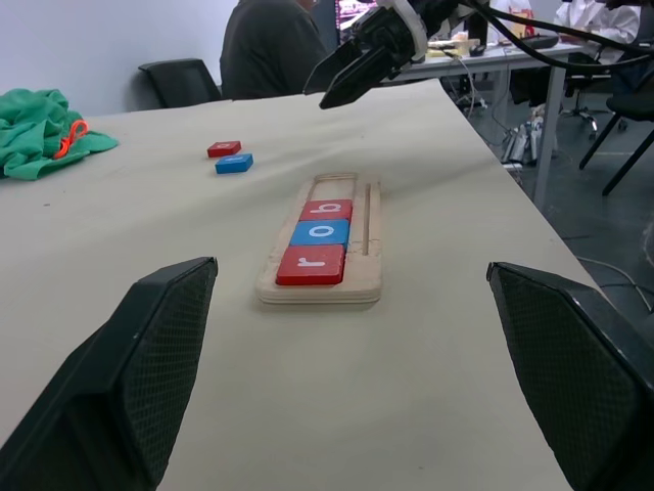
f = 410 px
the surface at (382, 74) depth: 315 mm
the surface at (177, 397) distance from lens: 75 mm
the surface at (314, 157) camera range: 380 mm
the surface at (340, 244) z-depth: 209 mm
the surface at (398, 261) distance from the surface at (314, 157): 199 mm
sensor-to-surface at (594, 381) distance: 63 mm
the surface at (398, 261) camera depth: 211 mm
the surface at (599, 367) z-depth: 62 mm
